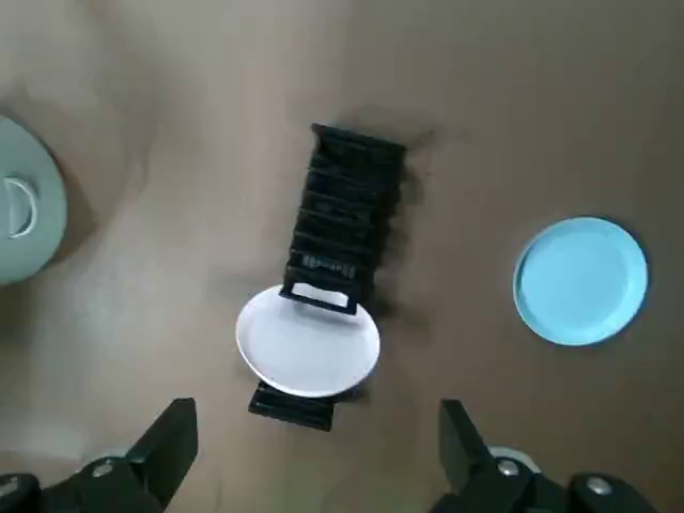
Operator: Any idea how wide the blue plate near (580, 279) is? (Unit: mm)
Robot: About 186mm.
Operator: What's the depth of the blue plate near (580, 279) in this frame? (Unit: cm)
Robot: About 59.6cm.
